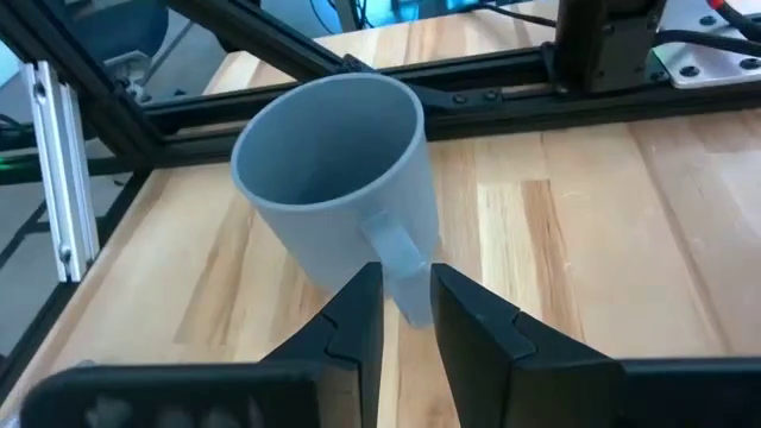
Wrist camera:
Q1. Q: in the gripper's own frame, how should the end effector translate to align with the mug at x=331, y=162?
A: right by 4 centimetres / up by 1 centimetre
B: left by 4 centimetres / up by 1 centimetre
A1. B

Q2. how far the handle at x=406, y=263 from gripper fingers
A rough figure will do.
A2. 3 centimetres

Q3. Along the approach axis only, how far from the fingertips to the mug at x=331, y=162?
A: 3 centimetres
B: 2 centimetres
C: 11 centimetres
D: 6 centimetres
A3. C

